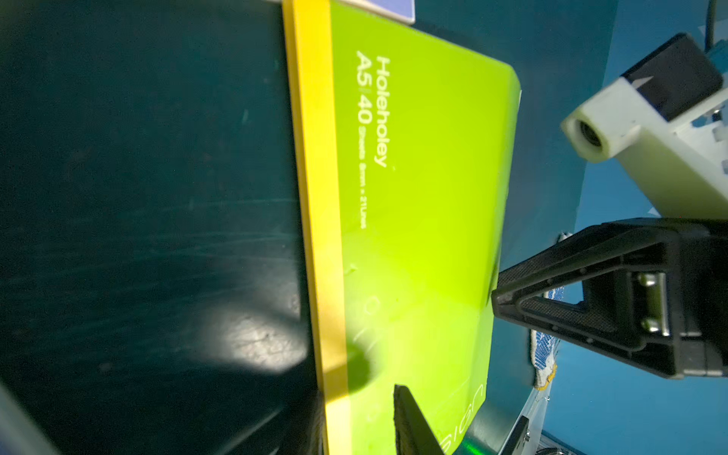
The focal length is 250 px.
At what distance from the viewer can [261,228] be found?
0.071m

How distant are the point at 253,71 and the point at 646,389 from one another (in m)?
0.719

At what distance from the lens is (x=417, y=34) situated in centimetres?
8.8

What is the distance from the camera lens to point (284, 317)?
0.080 metres

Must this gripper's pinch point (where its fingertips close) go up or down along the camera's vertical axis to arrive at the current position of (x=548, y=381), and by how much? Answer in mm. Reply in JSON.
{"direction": "down", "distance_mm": 146}

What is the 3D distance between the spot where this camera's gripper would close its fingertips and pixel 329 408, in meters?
0.014

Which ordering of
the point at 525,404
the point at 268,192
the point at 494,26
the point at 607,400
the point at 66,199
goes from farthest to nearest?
the point at 607,400 > the point at 525,404 > the point at 494,26 > the point at 268,192 > the point at 66,199

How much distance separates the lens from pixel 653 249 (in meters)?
0.116

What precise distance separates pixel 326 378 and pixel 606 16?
42.5 centimetres

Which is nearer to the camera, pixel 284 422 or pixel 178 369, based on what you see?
pixel 178 369

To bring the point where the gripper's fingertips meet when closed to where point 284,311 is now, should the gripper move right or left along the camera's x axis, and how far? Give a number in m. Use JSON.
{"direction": "left", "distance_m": 0.024}

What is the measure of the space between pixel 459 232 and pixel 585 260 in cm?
6.7

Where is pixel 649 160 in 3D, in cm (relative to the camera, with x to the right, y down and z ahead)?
(14.0, -3.7, 12.2)

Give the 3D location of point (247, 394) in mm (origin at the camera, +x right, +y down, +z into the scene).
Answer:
(-34, 43, 77)

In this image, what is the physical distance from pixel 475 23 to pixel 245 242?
0.134m

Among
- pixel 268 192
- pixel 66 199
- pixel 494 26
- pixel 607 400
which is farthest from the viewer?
pixel 607 400

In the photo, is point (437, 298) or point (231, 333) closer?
point (231, 333)

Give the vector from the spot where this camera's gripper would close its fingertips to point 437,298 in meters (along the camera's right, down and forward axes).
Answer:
(0.039, -0.024, 0.033)

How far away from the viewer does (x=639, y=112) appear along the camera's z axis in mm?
117

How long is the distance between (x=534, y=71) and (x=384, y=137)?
6.17 inches

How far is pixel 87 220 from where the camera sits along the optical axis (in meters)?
0.048

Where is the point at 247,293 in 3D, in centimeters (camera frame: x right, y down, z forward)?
(-3.2, 1.3, 7.2)

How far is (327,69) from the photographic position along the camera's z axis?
0.228 feet

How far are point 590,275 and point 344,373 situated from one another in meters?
0.132

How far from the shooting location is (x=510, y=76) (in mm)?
140

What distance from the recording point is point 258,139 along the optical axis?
6.6cm
